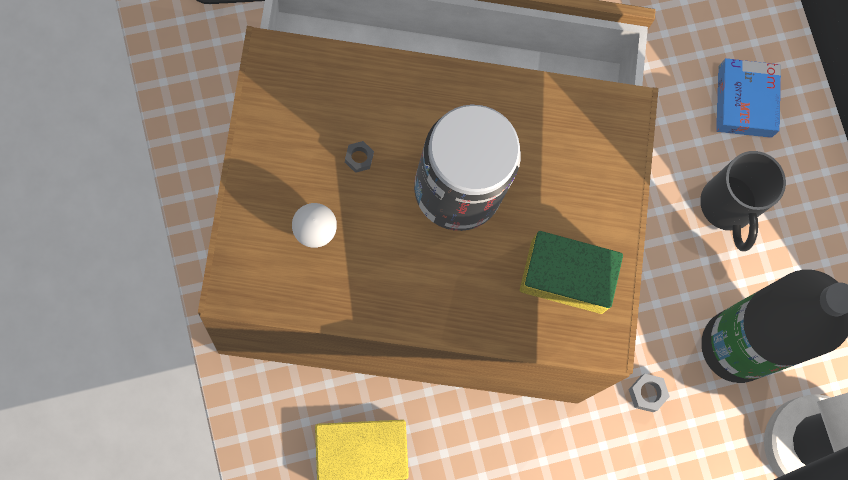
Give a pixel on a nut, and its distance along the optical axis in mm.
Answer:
[657,386], 1508 mm

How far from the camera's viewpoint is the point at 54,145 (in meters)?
2.395

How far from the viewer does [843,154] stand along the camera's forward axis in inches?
63.23

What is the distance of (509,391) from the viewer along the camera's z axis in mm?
1482

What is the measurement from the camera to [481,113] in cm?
116.1

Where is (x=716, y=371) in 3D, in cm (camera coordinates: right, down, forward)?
(34.1, 15.3, 152.2)

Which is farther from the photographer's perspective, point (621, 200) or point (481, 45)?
point (481, 45)

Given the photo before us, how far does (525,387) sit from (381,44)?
0.411 m

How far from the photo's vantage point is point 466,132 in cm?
115.6

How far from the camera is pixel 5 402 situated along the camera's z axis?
228.5cm

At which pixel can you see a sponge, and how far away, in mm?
(362, 450), 1447 mm

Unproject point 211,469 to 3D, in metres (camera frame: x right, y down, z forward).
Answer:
(-0.373, 0.402, 2.288)

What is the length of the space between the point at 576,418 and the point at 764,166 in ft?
1.195

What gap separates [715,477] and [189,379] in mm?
1111

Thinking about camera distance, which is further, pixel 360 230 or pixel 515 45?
pixel 515 45

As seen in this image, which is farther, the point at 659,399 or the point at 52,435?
the point at 52,435

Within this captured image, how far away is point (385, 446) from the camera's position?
1.450 m

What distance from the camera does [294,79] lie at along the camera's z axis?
130.2 centimetres

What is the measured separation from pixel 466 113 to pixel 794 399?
597 mm
